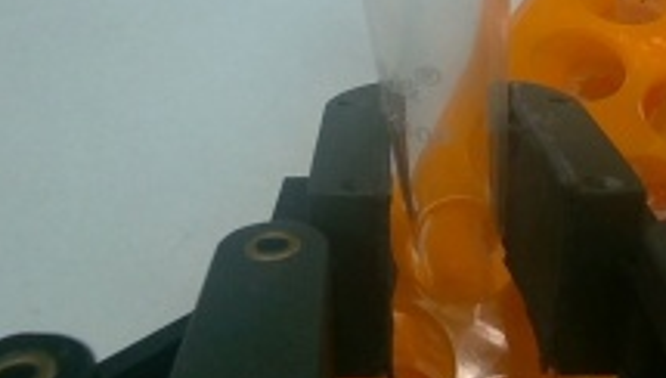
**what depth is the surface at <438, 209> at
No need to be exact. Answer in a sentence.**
Relative to the camera, the surface at <438, 209> sits at a depth of 0.09 meters.

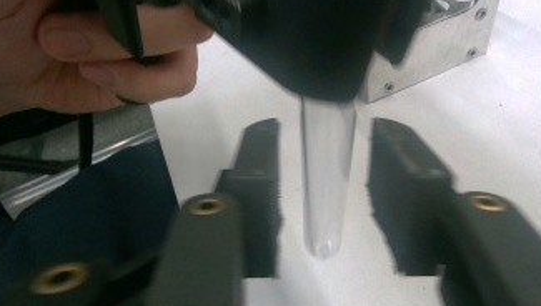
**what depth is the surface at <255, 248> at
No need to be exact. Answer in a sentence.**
Relative to the camera, the surface at <255, 248> sits at a depth of 0.08 meters.

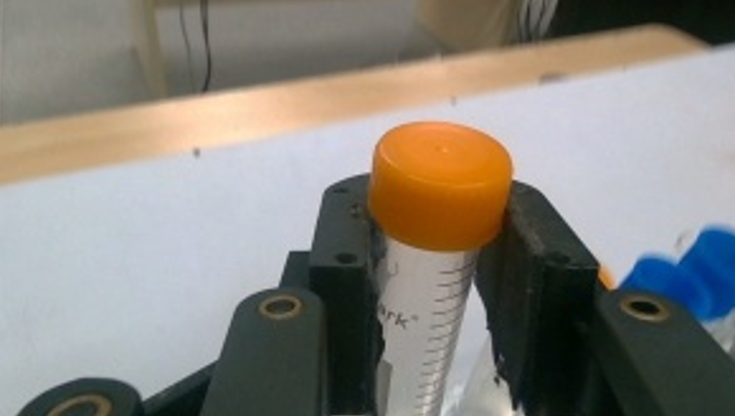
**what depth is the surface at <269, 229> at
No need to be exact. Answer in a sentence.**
Relative to the camera, the surface at <269, 229> sits at a depth of 0.30 meters.

